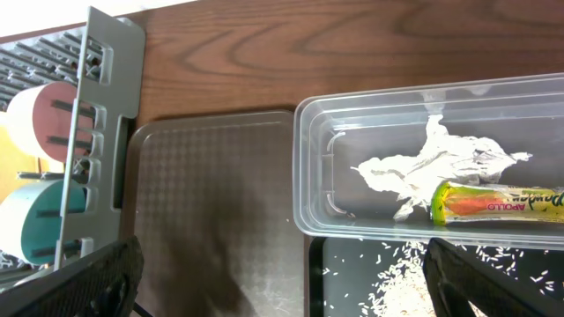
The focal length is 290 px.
[request] Is the fingertip distance to the tissue near column 463, row 159 shorter than 20 inches?
[1] No
[2] Yes
[reply] 2
[request] Advance the TCP 20 inches along its approach direction: would it remain short of the green-and-orange wrapper near column 463, row 203?
[1] Yes
[2] No
[reply] 2
[request] Is the green-and-orange wrapper near column 463, row 203 to your left, gripper-wise?
[1] Yes
[2] No
[reply] 2
